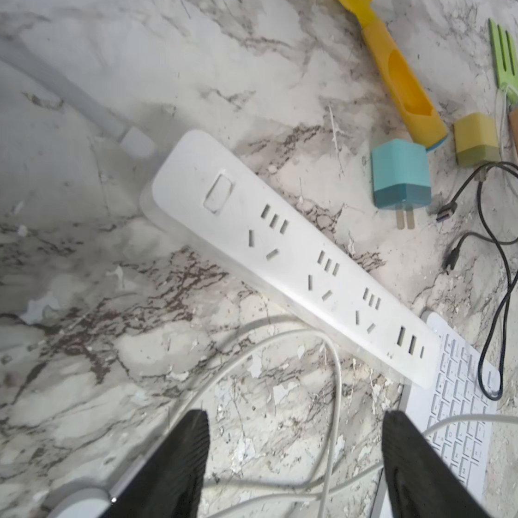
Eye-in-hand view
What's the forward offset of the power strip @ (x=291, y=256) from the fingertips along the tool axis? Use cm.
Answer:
8.1 centimetres
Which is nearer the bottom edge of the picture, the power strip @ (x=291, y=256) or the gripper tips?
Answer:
the gripper tips
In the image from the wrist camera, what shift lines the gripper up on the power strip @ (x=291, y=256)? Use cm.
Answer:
0.1 centimetres left, then 1.0 centimetres up
